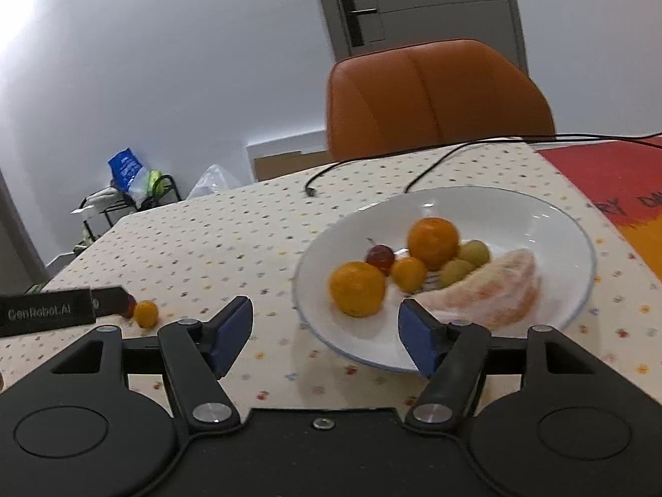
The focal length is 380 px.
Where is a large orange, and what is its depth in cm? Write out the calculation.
Location: (434, 240)
Opposite edges: (419, 259), (448, 221)
Apparent size = √((448 - 419)² + (259 - 221)²) = 48 px
Physical size ≈ 3.6 cm
Depth = focal length × physical size / apparent size = 380 × 3.6 / 48 = 28.5 cm
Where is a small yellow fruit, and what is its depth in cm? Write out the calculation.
Location: (408, 272)
Opposite edges: (395, 284), (423, 264)
Apparent size = √((423 - 395)² + (284 - 264)²) = 34 px
Physical size ≈ 2.4 cm
Depth = focal length × physical size / apparent size = 380 × 2.4 / 34 = 26.8 cm
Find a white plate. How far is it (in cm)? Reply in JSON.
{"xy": [498, 217], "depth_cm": 28.9}
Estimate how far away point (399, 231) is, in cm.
31.9
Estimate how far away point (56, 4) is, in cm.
155.2
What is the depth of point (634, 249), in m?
0.234
